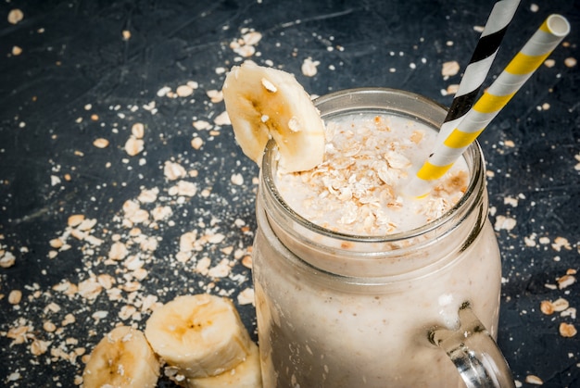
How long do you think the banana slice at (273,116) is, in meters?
It's about 0.039 m long.
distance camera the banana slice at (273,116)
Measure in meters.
Somewhere near 0.336 m.
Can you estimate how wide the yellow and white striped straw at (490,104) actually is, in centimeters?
Probably around 0.6 cm.
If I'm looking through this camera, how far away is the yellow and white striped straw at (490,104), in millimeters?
Its depth is about 289 mm.
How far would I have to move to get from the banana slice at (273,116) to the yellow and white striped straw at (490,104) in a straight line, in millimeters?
About 75 mm.
